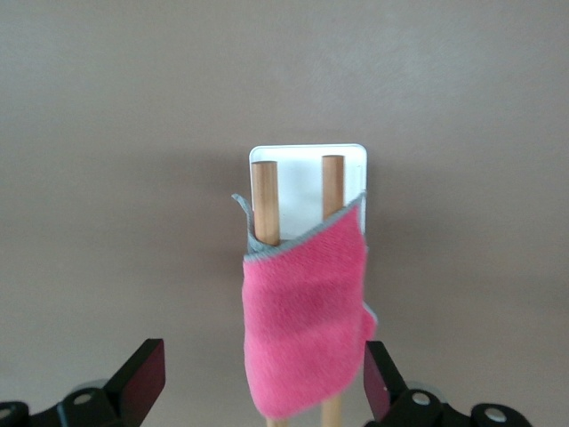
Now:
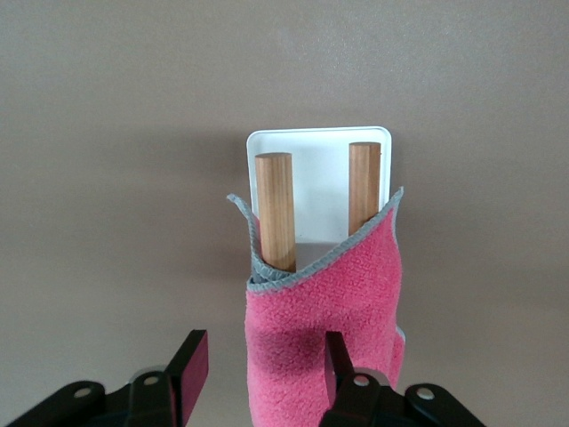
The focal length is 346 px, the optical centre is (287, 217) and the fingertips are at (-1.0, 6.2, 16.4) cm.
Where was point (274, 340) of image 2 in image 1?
[262, 297]
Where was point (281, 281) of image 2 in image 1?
[267, 252]
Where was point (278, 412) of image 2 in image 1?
[265, 357]
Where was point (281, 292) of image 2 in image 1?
[267, 259]
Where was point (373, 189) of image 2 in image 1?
[340, 190]
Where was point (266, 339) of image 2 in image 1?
[256, 296]
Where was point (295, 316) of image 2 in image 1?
[278, 278]
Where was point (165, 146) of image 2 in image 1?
[184, 158]
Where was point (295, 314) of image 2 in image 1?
[277, 277]
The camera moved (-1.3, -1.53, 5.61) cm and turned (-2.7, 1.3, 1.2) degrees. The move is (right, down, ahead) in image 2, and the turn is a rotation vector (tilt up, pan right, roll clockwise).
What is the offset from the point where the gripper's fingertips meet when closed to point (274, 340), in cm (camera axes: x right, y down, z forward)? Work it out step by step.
In image 1: (262, 297)
Lens distortion: small
Corrected for the turn = (262, 297) rotated by (2.7, -1.3, -1.2) degrees = (256, 281)
Parallax in y = 281 − 340 = -59 px
Pixels from centre = 281 − 217 = 64 px
Depth = (focal length × move down − pixels from centre × move ahead) ÷ parallax = (346 × (-1.53) − 64 × 5.61) ÷ (-59) = (-529.38 − 359.04) ÷ (-59) = -888.42 ÷ (-59) = 15.1 cm
Right of the camera = (x − centre x) × depth ÷ focal length = (274 − 287) × 15.1 ÷ 346 = -0.6 cm
Down from the camera = (y − centre y) × depth ÷ focal length = (340 − 217) × 15.1 ÷ 346 = 5.4 cm
Offset = (right, down, depth) − fingertips = (-0.6, 5.4, 15.1) − (-1.0, 6.2, 16.4) = (0.4, -0.8, -1.3) cm
If I closed now, would that point be between the fingertips? yes
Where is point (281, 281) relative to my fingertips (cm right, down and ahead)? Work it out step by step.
In image 1: (267, 252)
Lens distortion: small
Corrected for the turn = (267, 252) rotated by (2.7, -1.3, -1.2) degrees = (260, 236)
Parallax in y = 236 − 281 = -45 px
Pixels from centre = 236 − 217 = 19 px
Depth = (focal length × move down − pixels from centre × move ahead) ÷ parallax = (346 × (-1.53) − 19 × 5.61) ÷ (-45) = (-529.38 − 106.59) ÷ (-45) = -635.97 ÷ (-45) = 14.1 cm
Right of the camera = (x − centre x) × depth ÷ focal length = (281 − 287) × 14.1 ÷ 346 = -0.2 cm
Down from the camera = (y − centre y) × depth ÷ focal length = (281 − 217) × 14.1 ÷ 346 = 2.6 cm
Offset = (right, down, depth) − fingertips = (-0.2, 2.6, 14.1) − (-1.0, 6.2, 16.4) = (0.8, -3.6, -2.3) cm
If I closed now, would that point be between the fingertips? no
